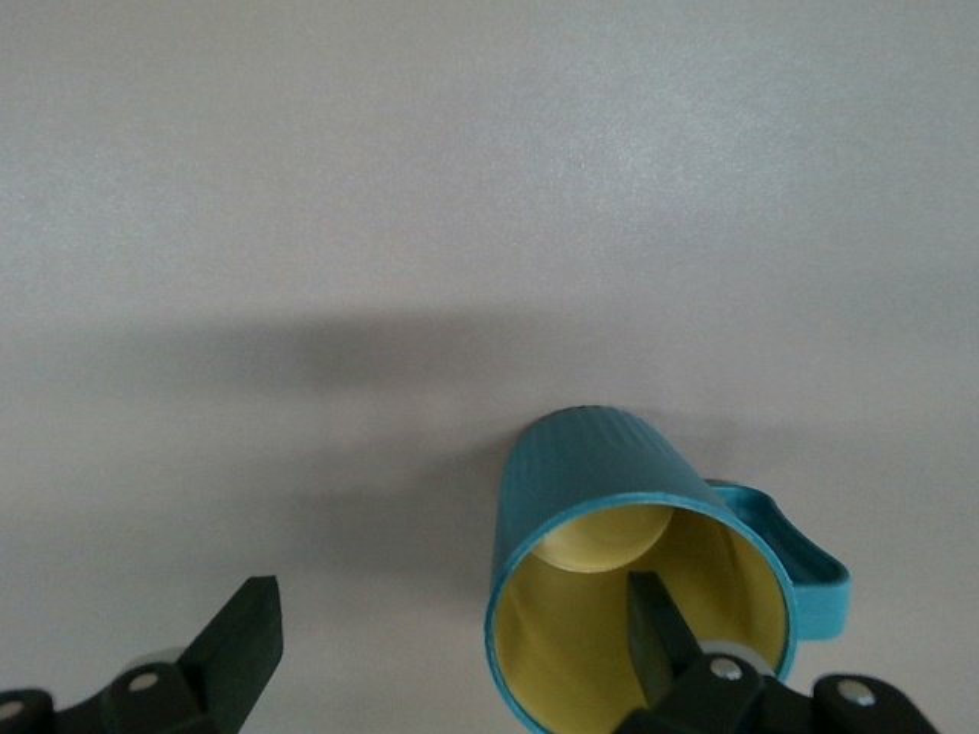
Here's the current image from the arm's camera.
(1) Which side of the fingers is the cup seen at (603, 503) on, and how far over? Roughly is fine.
Solution: Measured left/right from the fingertips, the cup seen at (603, 503) sits 4 cm right.
(2) Vertically, in the tool's frame, how far is it from the tool tip's line to the cup seen at (603, 503)? Roughly is fine.
Solution: The up/down move of the end effector in its own frame that lines it up with the cup seen at (603, 503) is 3 cm up.
